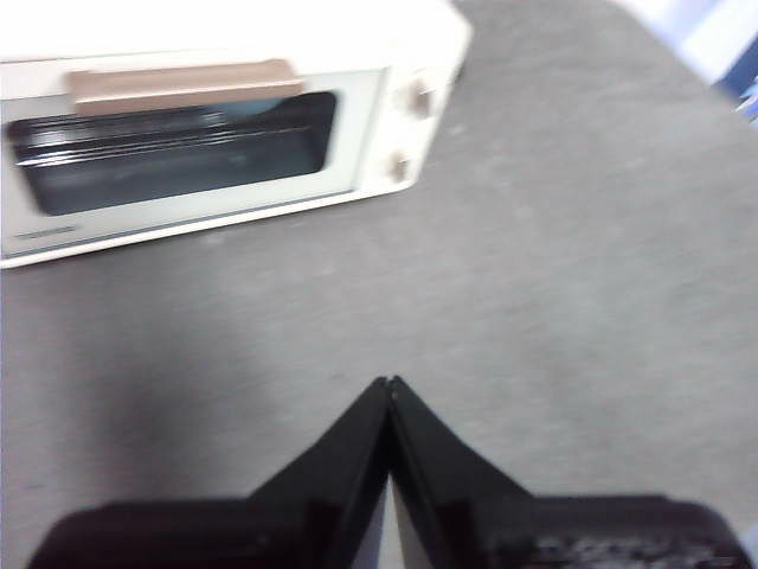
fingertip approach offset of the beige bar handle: 0.225 metres
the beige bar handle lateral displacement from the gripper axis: 0.140 metres left
